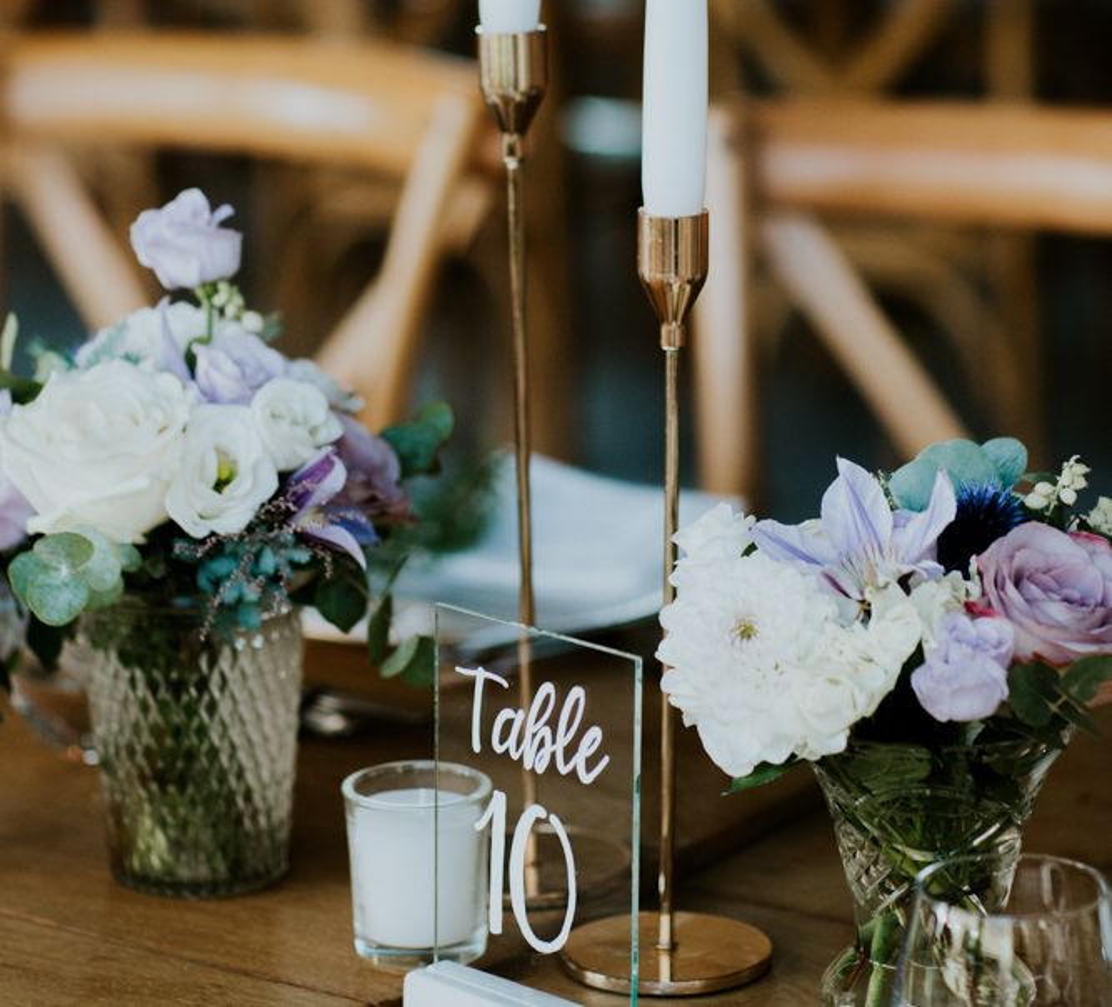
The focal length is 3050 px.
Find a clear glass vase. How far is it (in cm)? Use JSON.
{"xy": [194, 746], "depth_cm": 111.4}
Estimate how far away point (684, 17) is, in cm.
98.4
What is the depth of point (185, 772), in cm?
111.5
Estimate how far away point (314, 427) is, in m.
1.09
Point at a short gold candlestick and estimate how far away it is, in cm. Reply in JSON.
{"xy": [671, 931], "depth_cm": 104.7}
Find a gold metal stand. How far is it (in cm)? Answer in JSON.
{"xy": [517, 114], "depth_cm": 111.8}
